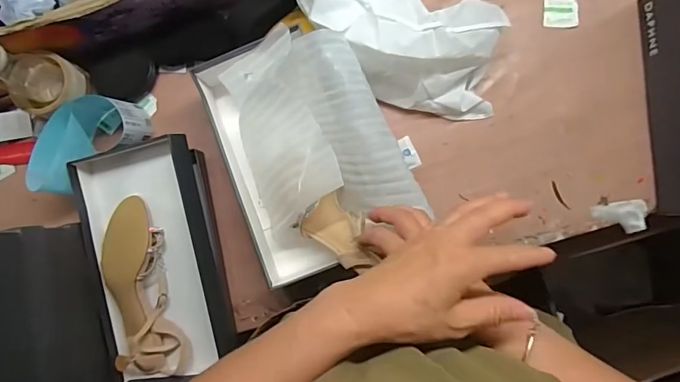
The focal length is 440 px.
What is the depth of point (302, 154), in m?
0.489
